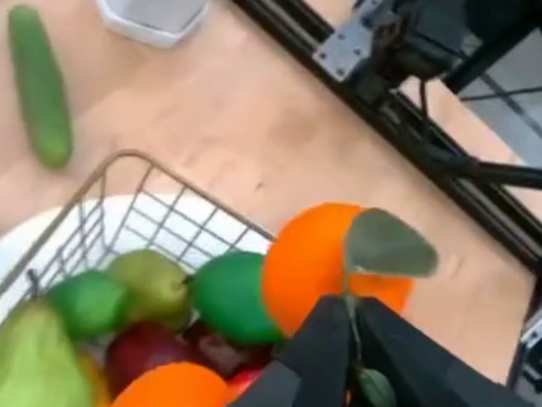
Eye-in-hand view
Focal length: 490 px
estimated width of the cucumber at pixel <40, 86> ... 3.9 centimeters
closer: the pear at pixel <142, 269> or the cucumber at pixel <40, 86> ... the pear
